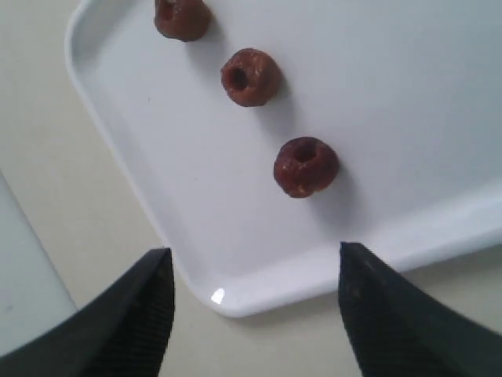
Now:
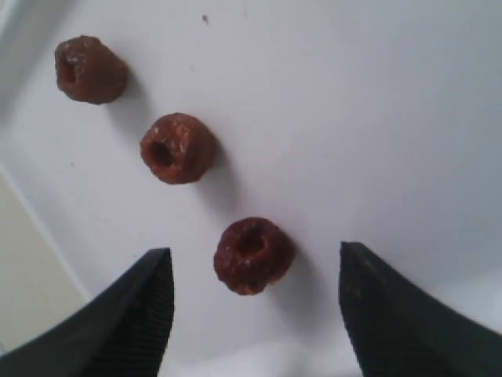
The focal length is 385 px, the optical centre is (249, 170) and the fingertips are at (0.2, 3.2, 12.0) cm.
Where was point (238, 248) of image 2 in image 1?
[294, 155]
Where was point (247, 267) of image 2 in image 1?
[302, 169]
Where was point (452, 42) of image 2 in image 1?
out of view
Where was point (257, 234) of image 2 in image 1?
[311, 148]
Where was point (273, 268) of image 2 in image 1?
[321, 177]
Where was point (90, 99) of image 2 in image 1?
[179, 36]
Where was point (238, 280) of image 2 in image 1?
[293, 180]
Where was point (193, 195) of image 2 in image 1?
[256, 120]
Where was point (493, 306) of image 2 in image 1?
out of view
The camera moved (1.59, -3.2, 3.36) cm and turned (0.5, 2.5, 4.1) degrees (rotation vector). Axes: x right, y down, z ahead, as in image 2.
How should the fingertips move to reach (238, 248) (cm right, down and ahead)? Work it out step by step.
Match in image 1: (294, 155)
Lens distortion: small
Without the rotation = (294, 155) rotated by (-0.5, -2.5, -4.1) degrees = (276, 156)
Shift in y = 156 - 248 = -92 px
Pixels from centre = 156 - 170 = -14 px
Depth = (focal length * move down - pixels from centre * move ahead) / shift = (385 * (-3.2) - (-14) * 3.36) / (-92) = (-1232 - (-47.04)) / (-92) = -1184.96 / (-92) = 12.9 cm
Right of the camera = (x - centre x) * depth / focal length = (238 - 249) * 12.9 / 385 = -0.4 cm
Down from the camera = (y - centre y) * depth / focal length = (248 - 170) * 12.9 / 385 = 2.6 cm
Offset = (right, down, depth) - fingertips = (-0.4, 2.6, 12.9) - (0.2, 3.2, 12.0) = (-0.6, -0.6, 0.9) cm
Is that point where the fingertips would close? maybe
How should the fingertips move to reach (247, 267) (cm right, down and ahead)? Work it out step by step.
Match in image 1: (302, 169)
Lens distortion: small
Without the rotation = (302, 169) rotated by (-0.5, -2.5, -4.1) degrees = (285, 169)
Shift in y = 169 - 267 = -98 px
Pixels from centre = 169 - 170 = -1 px
Depth = (focal length * move down - pixels from centre * move ahead) / shift = (385 * (-3.2) - (-1) * 3.36) / (-98) = (-1232 - (-3.36)) / (-98) = -1228.64 / (-98) = 12.5 cm
Right of the camera = (x - centre x) * depth / focal length = (247 - 249) * 12.5 / 385 = -0.1 cm
Down from the camera = (y - centre y) * depth / focal length = (267 - 170) * 12.5 / 385 = 3.1 cm
Offset = (right, down, depth) - fingertips = (-0.1, 3.1, 12.5) - (0.2, 3.2, 12.0) = (-0.3, -0.1, 0.5) cm
Is that point where the fingertips would close? maybe
